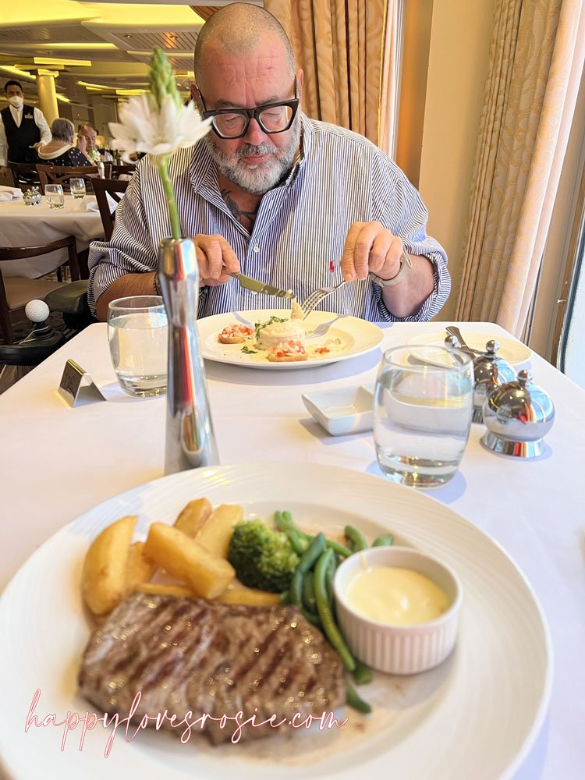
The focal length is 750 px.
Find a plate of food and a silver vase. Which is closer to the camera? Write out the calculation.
Plate of food: pixel (285, 338), depth ≈ 93.7 cm
Silver vase: pixel (184, 363), depth ≈ 57.8 cm
Comparison: 57.8 < 93.7
Answer: silver vase
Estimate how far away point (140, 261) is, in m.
1.304
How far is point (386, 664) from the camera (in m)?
0.444
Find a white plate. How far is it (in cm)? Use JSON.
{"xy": [338, 329], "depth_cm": 103.4}
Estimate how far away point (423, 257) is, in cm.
125.2
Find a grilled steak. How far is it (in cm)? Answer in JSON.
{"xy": [209, 664], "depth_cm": 43.3}
